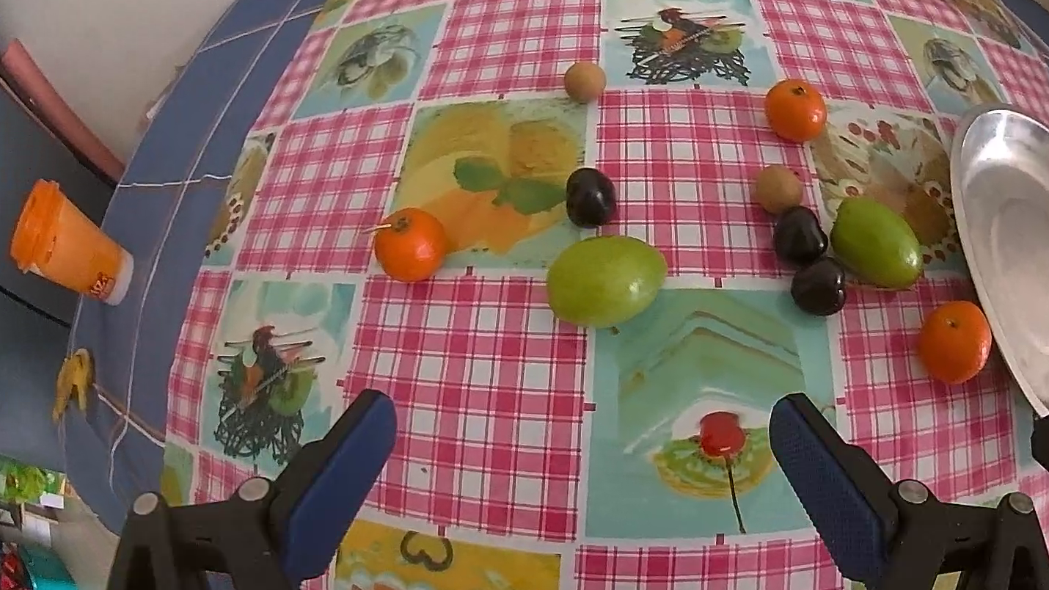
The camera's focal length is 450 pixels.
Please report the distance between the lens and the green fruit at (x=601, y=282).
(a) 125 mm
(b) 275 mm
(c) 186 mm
(c) 186 mm
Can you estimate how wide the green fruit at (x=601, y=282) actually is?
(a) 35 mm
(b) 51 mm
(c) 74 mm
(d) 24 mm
(b) 51 mm
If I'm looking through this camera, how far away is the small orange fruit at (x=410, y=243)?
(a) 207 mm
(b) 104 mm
(a) 207 mm
